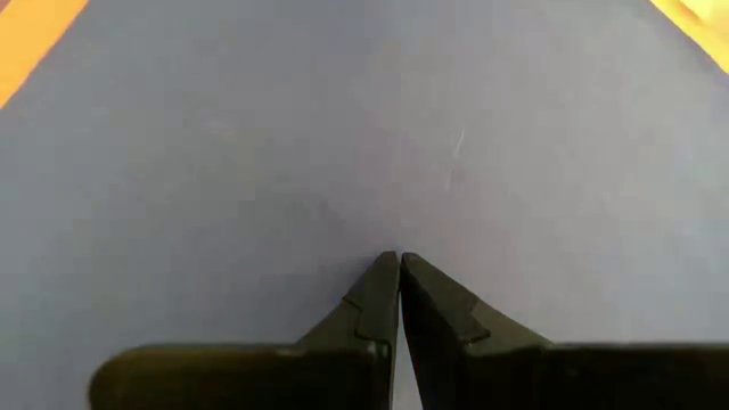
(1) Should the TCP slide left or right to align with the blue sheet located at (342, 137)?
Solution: left
